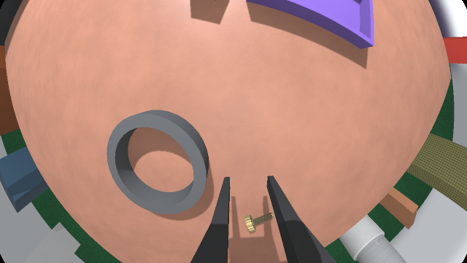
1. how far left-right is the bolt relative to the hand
Right by 0.013 meters
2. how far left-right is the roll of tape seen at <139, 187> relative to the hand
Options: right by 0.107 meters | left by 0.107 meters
left by 0.107 meters
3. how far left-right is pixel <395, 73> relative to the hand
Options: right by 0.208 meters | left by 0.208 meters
right by 0.208 meters
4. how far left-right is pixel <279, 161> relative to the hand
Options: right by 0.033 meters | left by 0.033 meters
right by 0.033 meters
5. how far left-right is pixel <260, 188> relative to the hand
Right by 0.016 meters
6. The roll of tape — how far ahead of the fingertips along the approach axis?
0.018 meters
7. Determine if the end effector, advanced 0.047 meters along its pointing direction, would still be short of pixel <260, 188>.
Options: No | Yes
No
